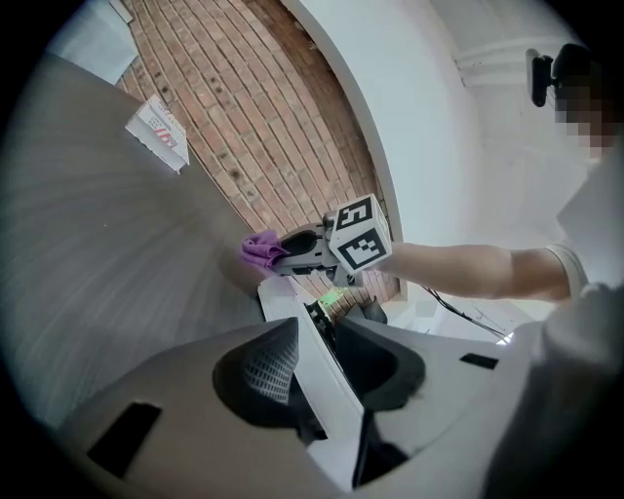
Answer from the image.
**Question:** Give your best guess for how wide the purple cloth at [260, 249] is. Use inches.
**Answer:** 2.5 in

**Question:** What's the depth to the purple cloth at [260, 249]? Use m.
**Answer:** 0.213 m

